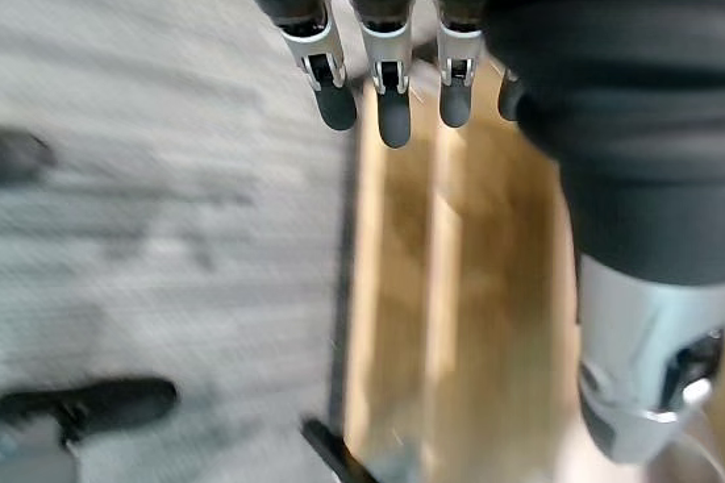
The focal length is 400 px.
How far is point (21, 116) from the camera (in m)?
0.436
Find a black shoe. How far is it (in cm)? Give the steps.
Pixel: (103, 406)
Edges: (78, 388), (84, 437)
Size in pixels = √((84 - 78)² + (437 - 388)²) = 49 px
Physical size ≈ 5.4 cm
Depth = focal length × physical size / size in pixels = 400 × 5.4 / 49 = 44.1 cm
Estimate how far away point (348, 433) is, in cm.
56.3
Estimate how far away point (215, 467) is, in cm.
54.2
